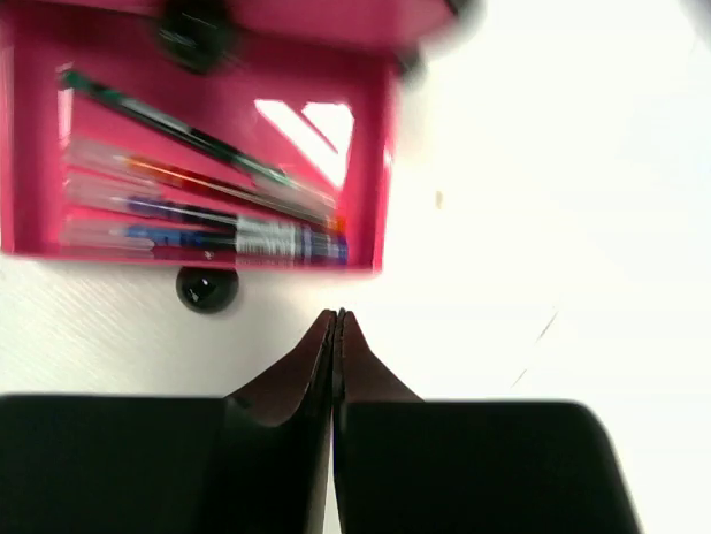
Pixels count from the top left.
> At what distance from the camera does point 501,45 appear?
27.0 centimetres
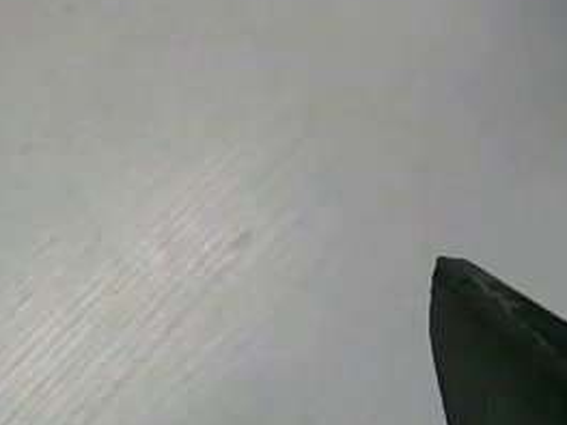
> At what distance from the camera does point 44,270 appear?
34.6 centimetres
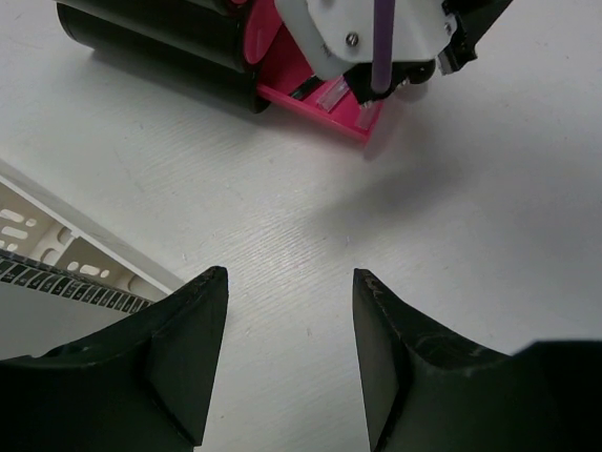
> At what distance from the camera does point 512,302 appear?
32.8 centimetres
